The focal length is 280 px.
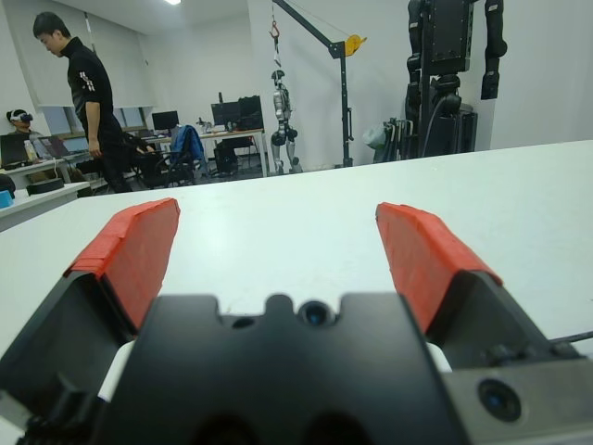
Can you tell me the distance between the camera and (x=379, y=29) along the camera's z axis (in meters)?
2.242

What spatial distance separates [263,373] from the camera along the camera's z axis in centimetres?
4.6

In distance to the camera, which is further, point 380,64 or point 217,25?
point 217,25

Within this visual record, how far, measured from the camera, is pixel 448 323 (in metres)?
0.080

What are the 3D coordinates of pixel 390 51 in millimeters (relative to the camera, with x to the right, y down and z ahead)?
(915, -1489, 2273)

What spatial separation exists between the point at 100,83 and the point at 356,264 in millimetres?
2127

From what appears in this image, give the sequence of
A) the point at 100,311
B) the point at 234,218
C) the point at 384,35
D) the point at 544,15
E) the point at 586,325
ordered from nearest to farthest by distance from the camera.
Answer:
the point at 100,311, the point at 586,325, the point at 234,218, the point at 544,15, the point at 384,35

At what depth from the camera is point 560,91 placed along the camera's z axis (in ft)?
5.466

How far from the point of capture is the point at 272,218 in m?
0.417

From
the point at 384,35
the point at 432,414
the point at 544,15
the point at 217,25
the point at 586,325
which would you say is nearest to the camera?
the point at 432,414

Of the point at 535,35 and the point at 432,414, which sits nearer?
the point at 432,414

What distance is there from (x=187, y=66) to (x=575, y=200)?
5.108 m

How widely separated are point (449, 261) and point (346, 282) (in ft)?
0.573

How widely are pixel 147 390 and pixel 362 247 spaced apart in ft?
0.916

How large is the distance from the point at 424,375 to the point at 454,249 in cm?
4.8

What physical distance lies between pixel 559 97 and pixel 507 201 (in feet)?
7.020

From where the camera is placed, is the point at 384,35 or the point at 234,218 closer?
the point at 234,218

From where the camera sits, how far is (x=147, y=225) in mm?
103

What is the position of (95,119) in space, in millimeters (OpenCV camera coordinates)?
(-1189, -742, 1804)

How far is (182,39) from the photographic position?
427.0 cm

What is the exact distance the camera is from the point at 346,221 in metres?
0.370

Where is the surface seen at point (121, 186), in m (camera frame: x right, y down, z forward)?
(-1.196, -0.354, 2.123)

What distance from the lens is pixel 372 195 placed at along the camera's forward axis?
447 millimetres
